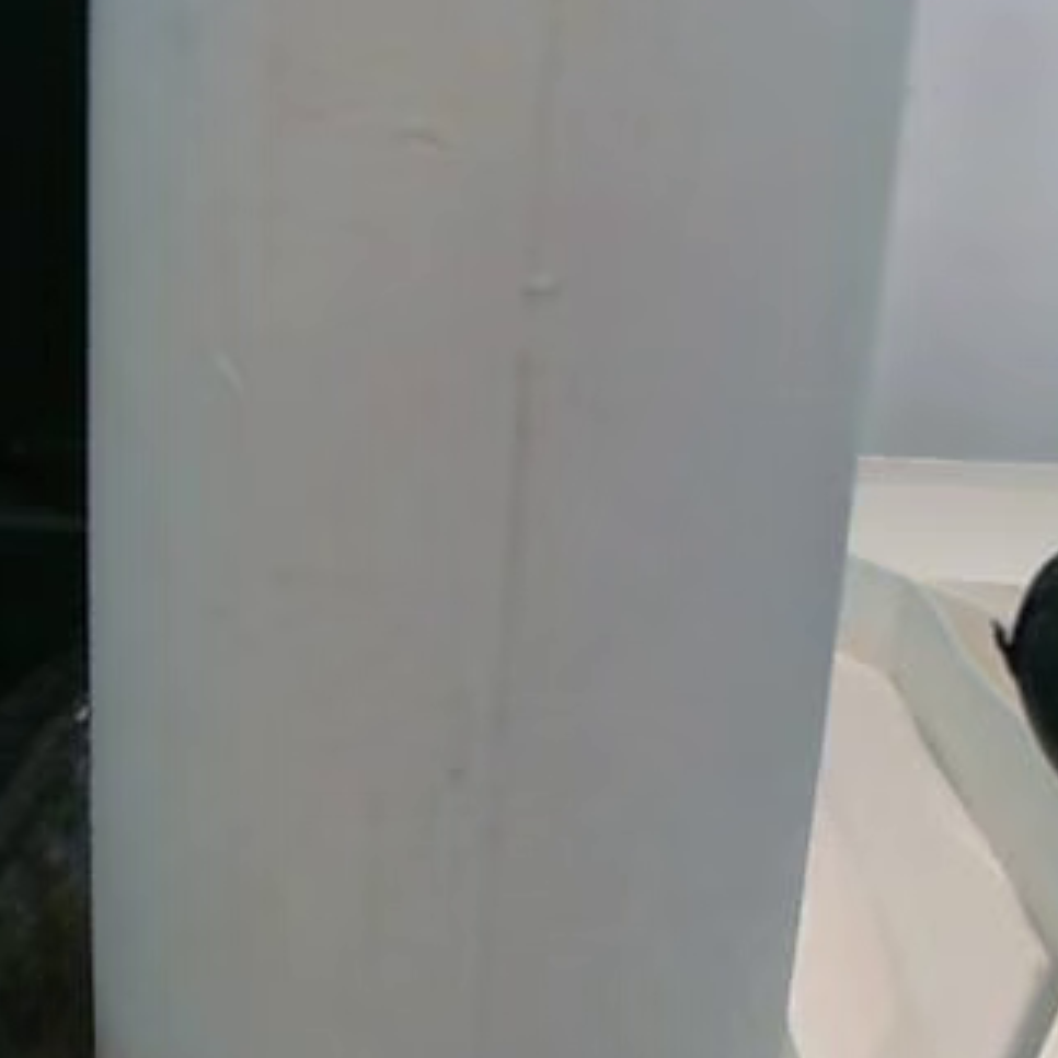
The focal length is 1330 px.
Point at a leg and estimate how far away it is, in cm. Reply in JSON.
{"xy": [517, 507], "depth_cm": 5.7}
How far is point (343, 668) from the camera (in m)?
0.058
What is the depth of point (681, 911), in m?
0.062
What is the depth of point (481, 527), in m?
0.057
